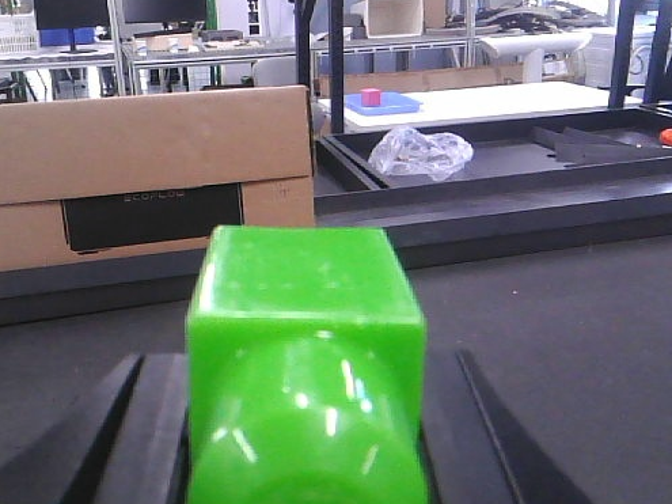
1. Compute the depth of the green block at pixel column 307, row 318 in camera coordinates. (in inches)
About 3.4 in.
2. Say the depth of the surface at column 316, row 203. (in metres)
About 1.197 m.
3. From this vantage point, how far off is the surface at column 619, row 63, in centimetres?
About 217.2 cm.
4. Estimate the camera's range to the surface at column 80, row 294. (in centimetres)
About 86.8 cm.
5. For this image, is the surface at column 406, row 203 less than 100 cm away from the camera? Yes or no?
No.
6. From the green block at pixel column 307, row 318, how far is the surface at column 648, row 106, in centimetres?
About 225.4 cm.
